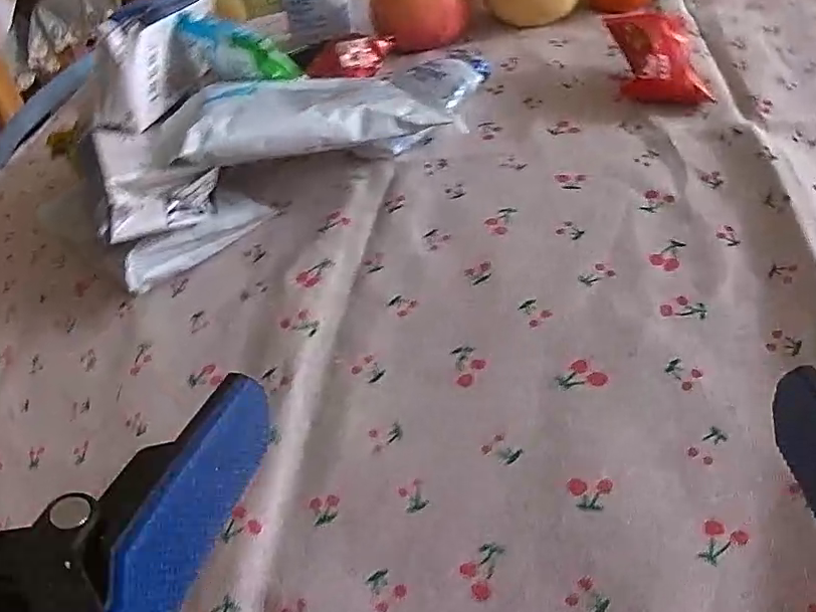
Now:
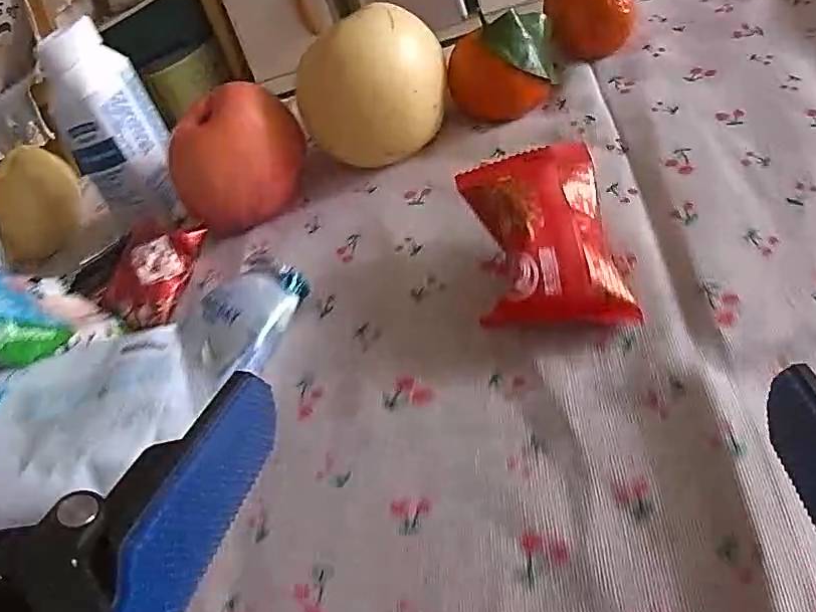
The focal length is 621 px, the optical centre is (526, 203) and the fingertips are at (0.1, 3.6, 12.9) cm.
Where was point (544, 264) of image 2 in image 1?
[662, 62]
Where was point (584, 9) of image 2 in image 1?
out of view
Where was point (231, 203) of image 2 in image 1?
[421, 25]
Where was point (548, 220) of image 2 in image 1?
[664, 43]
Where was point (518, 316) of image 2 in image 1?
[643, 88]
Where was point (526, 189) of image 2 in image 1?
[651, 26]
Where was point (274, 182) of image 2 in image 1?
[455, 17]
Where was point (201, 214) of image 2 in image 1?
[391, 32]
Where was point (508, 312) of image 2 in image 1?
[636, 88]
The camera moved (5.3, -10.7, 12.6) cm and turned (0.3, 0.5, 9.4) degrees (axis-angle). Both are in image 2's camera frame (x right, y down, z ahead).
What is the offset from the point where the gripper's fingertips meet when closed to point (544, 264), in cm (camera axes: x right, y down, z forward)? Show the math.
In image 1: (662, 62)
Lens distortion: small
Without the rotation = (662, 62) rotated by (-0.3, -0.5, -9.4) degrees = (632, 46)
Disparity in y = 46 - 264 = -218 px
Pixels from centre = 46 - 203 = -157 px
Depth = (focal length * move down - pixels from centre * move ahead) / disparity = (621 * (-10.7) - (-157) * 12.6) / (-218) = (-6644.7 - (-1978.2)) / (-218) = -4666.5 / (-218) = 21.4 cm
Right of the camera = (x - centre x) * depth / focal length = (544 - 526) * 21.4 / 621 = 0.6 cm
Down from the camera = (y - centre y) * depth / focal length = (264 - 203) * 21.4 / 621 = 2.1 cm
From the fingertips = (right, down, depth) - fingertips = (0.6, 2.1, 21.4) - (0.1, 3.6, 12.9) = (0.5, -1.5, 8.5) cm
Between the fingers? no
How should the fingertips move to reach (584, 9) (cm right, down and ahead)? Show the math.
In image 1: out of view, so can't triangulate
Estimated depth ≈ 32.5 cm
Right of the camera ≈ 3.2 cm
Down from the camera ≈ -10.6 cm
From the fingertips = (right, down, depth) - fingertips = (3.2, -10.6, 32.5) - (0.1, 3.6, 12.9) = (3.1, -14.2, 19.6) cm
Between the fingers? no
